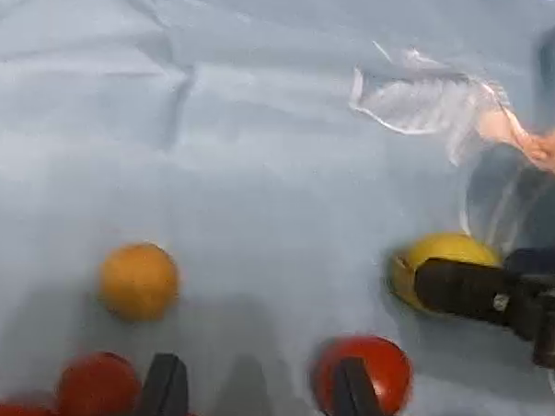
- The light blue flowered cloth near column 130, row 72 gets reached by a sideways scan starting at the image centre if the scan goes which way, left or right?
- left
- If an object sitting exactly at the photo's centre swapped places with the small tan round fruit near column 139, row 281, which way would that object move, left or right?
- left
